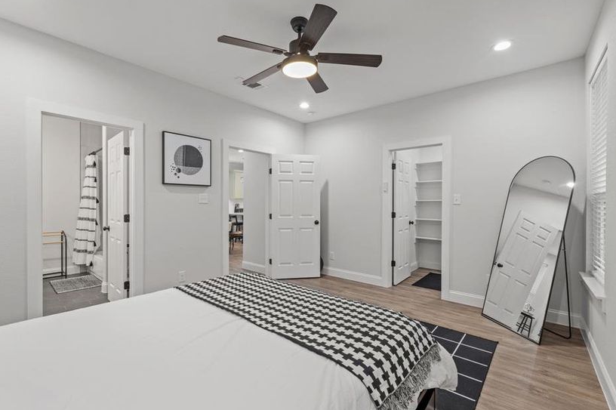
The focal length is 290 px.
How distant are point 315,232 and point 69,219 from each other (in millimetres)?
4292

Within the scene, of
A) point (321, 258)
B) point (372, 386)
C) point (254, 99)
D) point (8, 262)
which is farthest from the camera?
point (321, 258)

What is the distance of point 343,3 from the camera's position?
2197 mm

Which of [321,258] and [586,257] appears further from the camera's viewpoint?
[321,258]

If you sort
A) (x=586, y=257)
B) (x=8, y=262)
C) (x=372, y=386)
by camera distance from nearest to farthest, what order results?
(x=372, y=386) < (x=8, y=262) < (x=586, y=257)

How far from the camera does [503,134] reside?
3458mm

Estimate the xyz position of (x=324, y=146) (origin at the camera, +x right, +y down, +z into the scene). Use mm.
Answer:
(291, -1017, 5154)

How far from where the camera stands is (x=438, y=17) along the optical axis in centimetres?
237

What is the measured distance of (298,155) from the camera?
193 inches

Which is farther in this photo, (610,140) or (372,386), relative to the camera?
(610,140)

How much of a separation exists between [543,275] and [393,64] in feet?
8.38

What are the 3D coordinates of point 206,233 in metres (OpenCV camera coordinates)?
(-1.32, 0.37, 3.80)

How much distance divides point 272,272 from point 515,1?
419 centimetres

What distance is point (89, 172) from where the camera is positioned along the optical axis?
15.6 ft

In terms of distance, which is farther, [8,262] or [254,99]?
[254,99]

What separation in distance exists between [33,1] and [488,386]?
4.31 meters

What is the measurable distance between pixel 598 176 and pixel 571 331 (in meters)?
1.53

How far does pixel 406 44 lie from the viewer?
2.77m

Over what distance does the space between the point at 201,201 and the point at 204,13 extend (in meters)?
2.13

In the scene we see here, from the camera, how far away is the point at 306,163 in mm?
4882

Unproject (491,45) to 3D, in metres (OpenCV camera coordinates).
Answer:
(1.71, -1.49, 2.79)

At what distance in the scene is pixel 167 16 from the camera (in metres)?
2.34

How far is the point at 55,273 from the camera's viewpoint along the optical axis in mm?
4796
